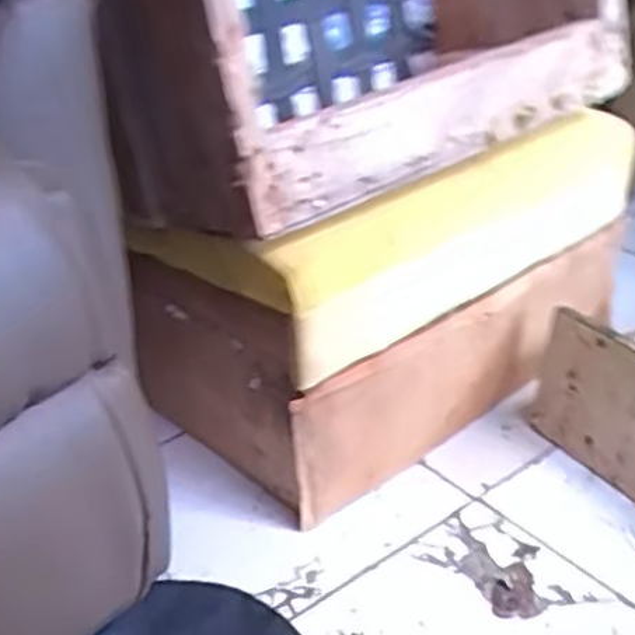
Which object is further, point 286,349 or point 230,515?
point 230,515

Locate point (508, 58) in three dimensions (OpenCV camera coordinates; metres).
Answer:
(0.183, -0.250, 0.816)

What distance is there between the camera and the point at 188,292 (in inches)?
32.79

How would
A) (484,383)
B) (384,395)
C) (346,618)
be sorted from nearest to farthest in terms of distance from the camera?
(346,618)
(384,395)
(484,383)

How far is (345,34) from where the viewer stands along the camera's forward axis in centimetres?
100.0

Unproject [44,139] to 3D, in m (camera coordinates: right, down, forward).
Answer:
(-0.241, -0.157, 0.730)

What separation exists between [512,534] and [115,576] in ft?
1.282

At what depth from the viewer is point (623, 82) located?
0.940 m

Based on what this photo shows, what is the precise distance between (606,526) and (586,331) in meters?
0.192

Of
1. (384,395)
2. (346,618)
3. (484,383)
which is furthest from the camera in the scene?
(484,383)

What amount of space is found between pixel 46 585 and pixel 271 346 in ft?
0.947

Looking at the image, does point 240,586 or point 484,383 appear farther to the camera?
point 484,383

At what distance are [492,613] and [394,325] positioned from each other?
10.54 inches

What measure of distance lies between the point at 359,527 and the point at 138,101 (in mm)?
458

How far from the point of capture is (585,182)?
0.941m

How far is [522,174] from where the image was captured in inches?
34.67

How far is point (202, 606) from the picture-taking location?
29.23 inches

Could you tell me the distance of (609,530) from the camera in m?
0.803

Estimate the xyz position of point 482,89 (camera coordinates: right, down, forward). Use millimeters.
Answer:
(155, -214, 791)

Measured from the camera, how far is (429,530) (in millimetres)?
814

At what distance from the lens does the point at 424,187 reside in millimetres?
786

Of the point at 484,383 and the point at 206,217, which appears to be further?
the point at 484,383

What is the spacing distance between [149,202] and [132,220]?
0.124ft
